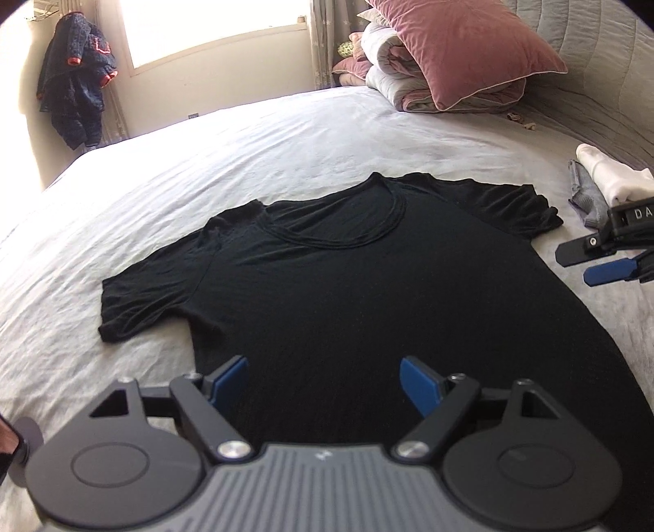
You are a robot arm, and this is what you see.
Which has the larger depth value, the white bed sheet at [82, 360] or the pink pillow at [462, 49]?
Answer:
pink pillow
Guess how far the spot at pixel [359, 90] is from the lens. I need it in centimeters. Digits only.
Answer:
114.9
I want to know how far the white bed sheet at [82, 360] is from the black short-sleeved T-shirt at [327, 287]. I need it in centimeters. Digits only.
Answer:
28.8
Quick one: how much further out is the black short-sleeved T-shirt at [327, 287] than the spot at pixel [502, 360]? I need it in centimeters. Digits only.
Answer:
8.5
